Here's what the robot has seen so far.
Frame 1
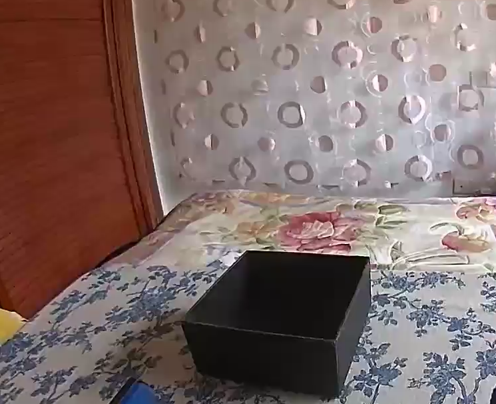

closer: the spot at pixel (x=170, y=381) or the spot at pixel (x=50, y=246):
The spot at pixel (x=170, y=381).
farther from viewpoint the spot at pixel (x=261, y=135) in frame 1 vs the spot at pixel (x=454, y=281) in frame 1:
The spot at pixel (x=261, y=135) in frame 1.
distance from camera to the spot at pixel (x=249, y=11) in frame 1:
209.5 centimetres.
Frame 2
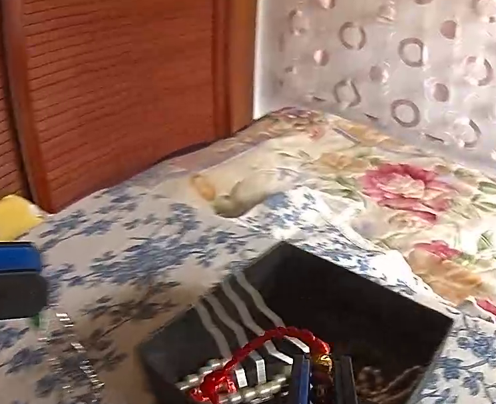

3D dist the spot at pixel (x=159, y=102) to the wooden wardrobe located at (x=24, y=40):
48.0 centimetres.
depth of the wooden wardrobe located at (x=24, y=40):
75.8 centimetres.
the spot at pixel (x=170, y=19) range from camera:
110.1 centimetres.
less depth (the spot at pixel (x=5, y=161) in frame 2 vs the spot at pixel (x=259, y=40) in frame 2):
The spot at pixel (x=5, y=161) in frame 2.
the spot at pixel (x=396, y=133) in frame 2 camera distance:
203.0 centimetres.
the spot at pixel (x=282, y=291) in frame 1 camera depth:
40.1 centimetres.
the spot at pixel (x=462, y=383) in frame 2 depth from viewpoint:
22.4 centimetres.
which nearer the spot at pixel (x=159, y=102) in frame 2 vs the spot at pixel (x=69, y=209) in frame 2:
The spot at pixel (x=69, y=209) in frame 2.
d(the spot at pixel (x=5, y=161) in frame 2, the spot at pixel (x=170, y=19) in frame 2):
59.4 centimetres.
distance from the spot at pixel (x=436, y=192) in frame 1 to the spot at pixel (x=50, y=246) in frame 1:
187.9 centimetres.
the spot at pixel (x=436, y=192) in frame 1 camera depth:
207.0 centimetres.
